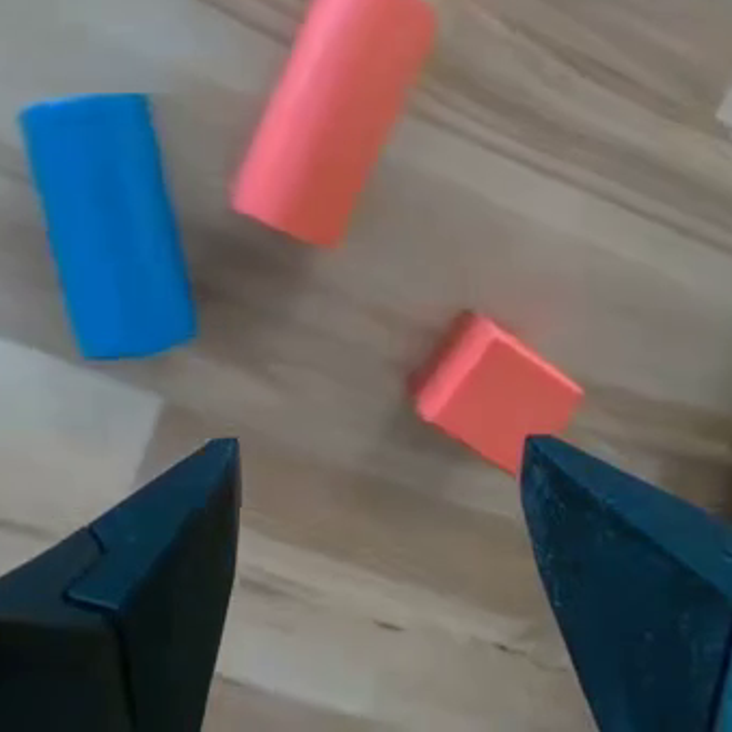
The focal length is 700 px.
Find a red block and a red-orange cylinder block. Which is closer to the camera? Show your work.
Red block: at (497, 398), depth: about 18.2 cm
Red-orange cylinder block: at (363, 42), depth: about 15.9 cm
Depths: 15.9 < 18.2
Closer to the camera: red-orange cylinder block
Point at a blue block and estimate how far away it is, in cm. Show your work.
Pixel: (89, 130)
Endpoints: (80, 98), (141, 354)
Apparent span = sqrt((141 - 80)^2 + (354 - 98)^2) = 263 px
Real span: about 6.2 cm
Distance = focal length * real span / apparent span = 700 * 6.2 / 263 = 16.5 cm
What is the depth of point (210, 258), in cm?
20.0
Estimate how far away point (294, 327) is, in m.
0.21
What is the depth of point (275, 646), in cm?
23.9
